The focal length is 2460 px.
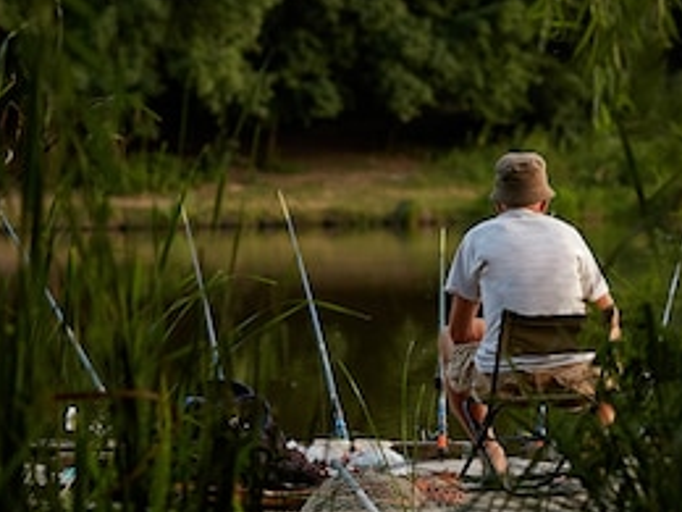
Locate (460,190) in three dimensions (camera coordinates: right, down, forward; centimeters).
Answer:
(129, -71, 2651)

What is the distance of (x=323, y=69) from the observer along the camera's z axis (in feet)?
98.2

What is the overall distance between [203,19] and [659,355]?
2361cm

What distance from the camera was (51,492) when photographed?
275 cm

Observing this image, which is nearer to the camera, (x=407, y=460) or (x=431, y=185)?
(x=407, y=460)

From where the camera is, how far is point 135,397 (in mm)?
2673

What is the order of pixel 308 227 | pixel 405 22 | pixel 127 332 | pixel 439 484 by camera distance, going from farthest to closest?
pixel 405 22
pixel 308 227
pixel 439 484
pixel 127 332

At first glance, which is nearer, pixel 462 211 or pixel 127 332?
pixel 127 332

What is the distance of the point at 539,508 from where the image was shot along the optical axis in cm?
322

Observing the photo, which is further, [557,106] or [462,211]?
[557,106]

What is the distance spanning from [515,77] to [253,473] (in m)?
29.3

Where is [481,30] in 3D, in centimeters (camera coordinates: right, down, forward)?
(179, -289, 3144)

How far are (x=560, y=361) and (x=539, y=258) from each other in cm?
31

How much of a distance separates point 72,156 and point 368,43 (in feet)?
91.7

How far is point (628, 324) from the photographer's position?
3.22 m

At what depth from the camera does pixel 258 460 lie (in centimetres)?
303

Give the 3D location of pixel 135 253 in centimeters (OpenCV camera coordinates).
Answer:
(-23, 0, 282)

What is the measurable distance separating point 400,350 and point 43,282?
30.8 feet

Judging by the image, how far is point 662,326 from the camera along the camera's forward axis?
3.02m

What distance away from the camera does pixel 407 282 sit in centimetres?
1738

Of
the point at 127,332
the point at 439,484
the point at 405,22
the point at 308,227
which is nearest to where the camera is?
the point at 127,332

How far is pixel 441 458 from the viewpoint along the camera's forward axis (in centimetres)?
725

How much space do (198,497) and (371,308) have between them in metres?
12.5
